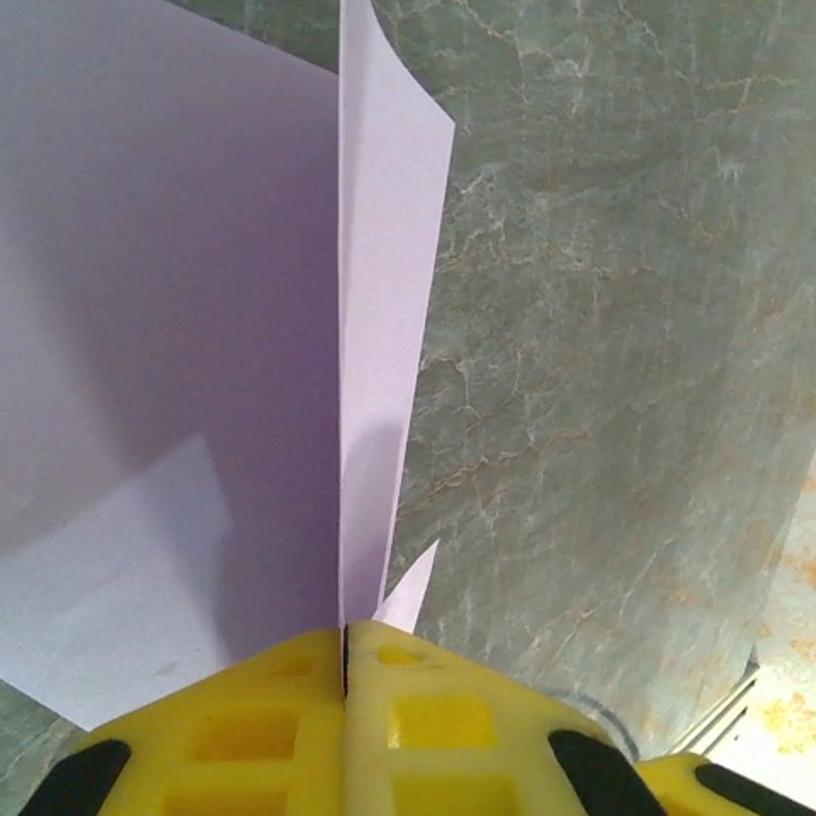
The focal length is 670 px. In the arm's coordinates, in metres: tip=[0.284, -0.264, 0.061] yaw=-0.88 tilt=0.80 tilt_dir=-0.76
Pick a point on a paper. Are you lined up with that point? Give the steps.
Paper: pixel (150, 493)
Where the gripper would land if it went straight down: (189, 543)
Offset right in the picture: about -0.005 m
Offset up in the picture: about 0.012 m
Picture right, in the arm's axes = (cos(yaw), sin(yaw)) = (cos(-0.88), sin(-0.88)) = (0.637, -0.771)
Picture up, in the arm's axes = (-sin(yaw), cos(yaw)) = (0.771, 0.637)
Move = offset right * picture right + offset up * picture up = -0.005 * (0.637, -0.771) + 0.012 * (0.771, 0.637) = (0.006, 0.011) m
New position = tip + move = (0.284, -0.264) + (0.006, 0.011) = (0.290, -0.253) m
Length of the move = sqrt(0.006^2 + 0.011^2) = 0.013 m
Lined up (within 0.02 m)? 0.013 < 0.02, so yes
